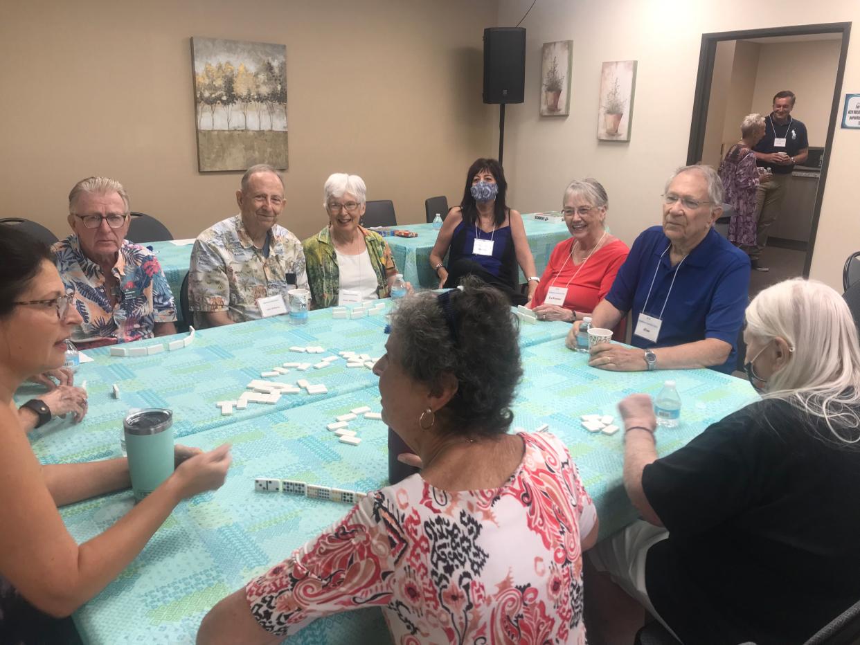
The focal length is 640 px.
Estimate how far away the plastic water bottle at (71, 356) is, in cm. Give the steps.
Edges: (73, 344), (71, 370)
True span ≈ 8.9 cm
Span in the image = sqrt((73 - 71)^2 + (370 - 344)^2) = 26 px
Distance from the camera = focal length * true span / span in the image = 640 * 8.9 / 26 = 219.1 cm
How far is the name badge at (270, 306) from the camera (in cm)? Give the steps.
Edges: (258, 308), (285, 303)
True span ≈ 12.0 cm
Span in the image = sqrt((285 - 258)^2 + (308 - 303)^2) = 27 px
Distance from the camera = focal length * true span / span in the image = 640 * 12.0 / 27 = 284.4 cm
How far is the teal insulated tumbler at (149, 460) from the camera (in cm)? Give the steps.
Edges: (141, 410), (147, 495)
True span ≈ 17.7 cm
Span in the image = sqrt((147 - 141)^2 + (495 - 410)^2) = 85 px
Distance from the camera = focal length * true span / span in the image = 640 * 17.7 / 85 = 133.3 cm
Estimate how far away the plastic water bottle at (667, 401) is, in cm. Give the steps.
Edges: (665, 381), (674, 427)
True span ≈ 13.7 cm
Span in the image = sqrt((674 - 665)^2 + (427 - 381)^2) = 47 px
Distance from the camera = focal length * true span / span in the image = 640 * 13.7 / 47 = 186.6 cm
